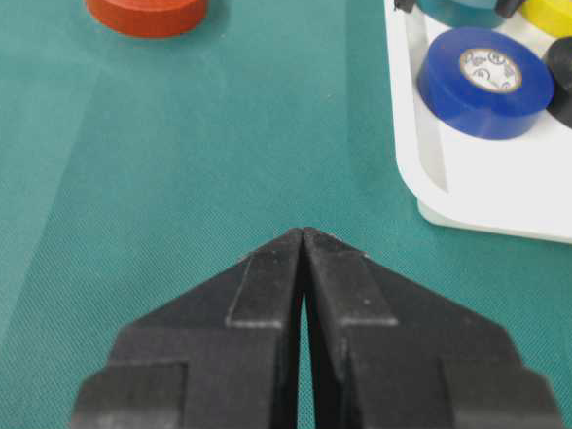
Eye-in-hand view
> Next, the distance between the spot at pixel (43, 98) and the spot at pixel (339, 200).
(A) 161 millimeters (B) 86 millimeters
A
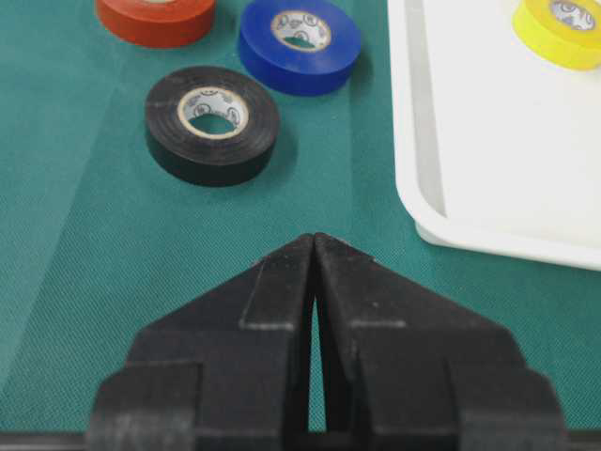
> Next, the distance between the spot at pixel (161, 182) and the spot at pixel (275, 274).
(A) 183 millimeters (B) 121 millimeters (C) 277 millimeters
A
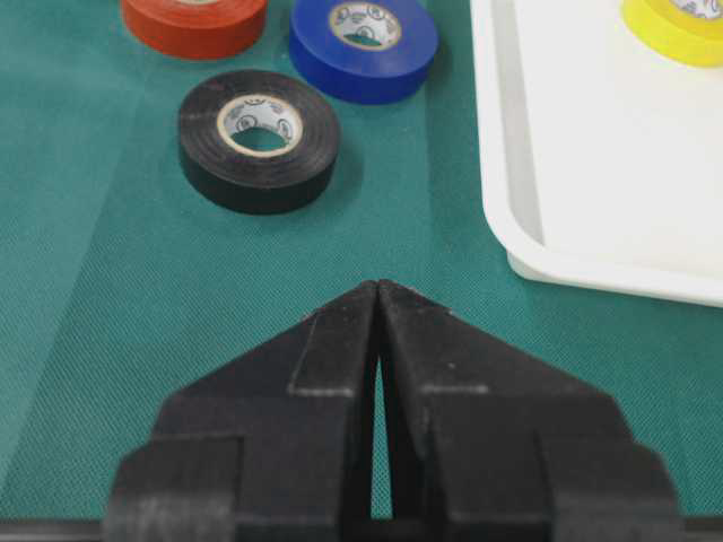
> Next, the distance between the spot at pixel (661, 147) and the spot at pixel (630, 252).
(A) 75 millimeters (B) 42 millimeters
A
